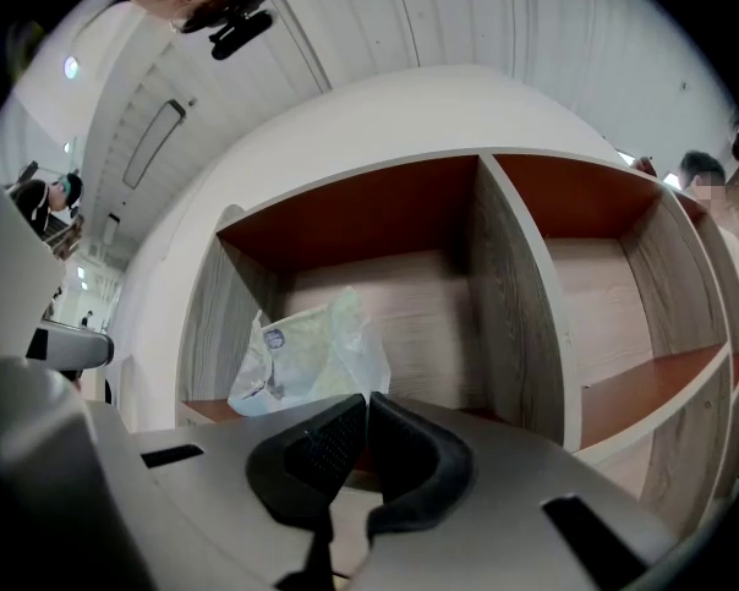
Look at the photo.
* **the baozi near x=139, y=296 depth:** not in this picture
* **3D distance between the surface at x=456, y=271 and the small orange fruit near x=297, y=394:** not in frame
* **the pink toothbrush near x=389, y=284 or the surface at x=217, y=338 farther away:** not in view
* **true distance the shelf near x=509, y=293 to the surface at x=464, y=338:** 9.8 cm
* **the surface at x=483, y=412 depth:** 15.7 cm
* **farther one between the surface at x=301, y=430 and the surface at x=512, y=153:** the surface at x=512, y=153
